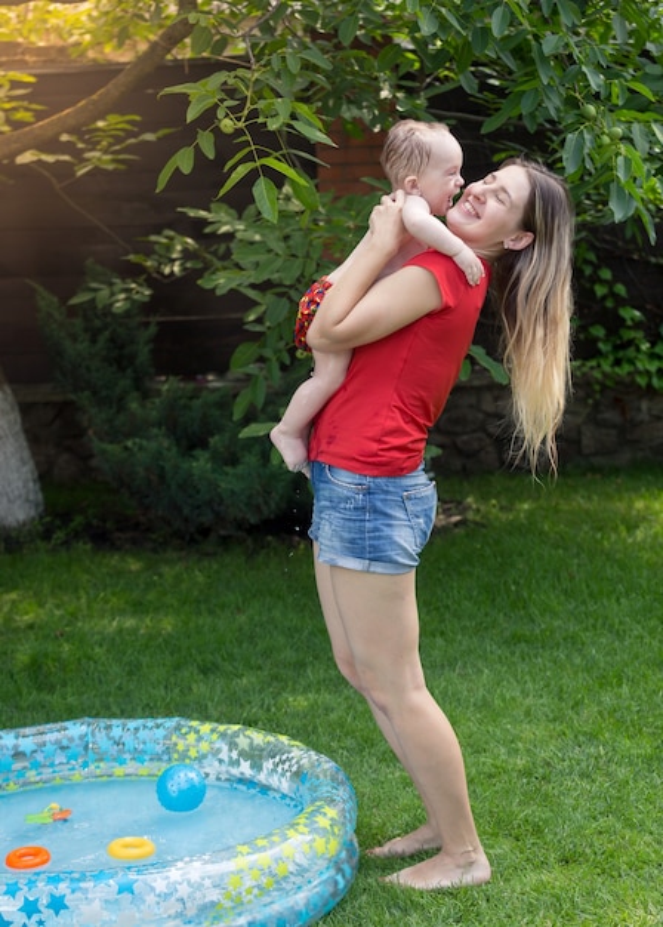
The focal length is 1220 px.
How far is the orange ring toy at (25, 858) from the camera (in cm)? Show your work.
Opposite edges: (5, 859), (50, 858)
Physical span ≈ 10.8 cm
Apparent span = √((50 - 5)² + (859 - 858)²) = 45 px
Depth = focal length · physical span / apparent span = 1220 · 10.8 / 45 = 292.8 cm
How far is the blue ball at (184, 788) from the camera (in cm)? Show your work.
Opposite edges: (156, 788), (207, 788)
Physical span ≈ 13.1 cm
Apparent span = 207 - 156 = 51 px
Depth = focal length · physical span / apparent span = 1220 · 13.1 / 51 = 313.4 cm
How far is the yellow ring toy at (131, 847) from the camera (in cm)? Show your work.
Opposite edges: (107, 850), (155, 848)
Physical span ≈ 11.7 cm
Apparent span = √((155 - 107)² + (850 - 848)²) = 48 px
Depth = focal length · physical span / apparent span = 1220 · 11.7 / 48 = 297.4 cm
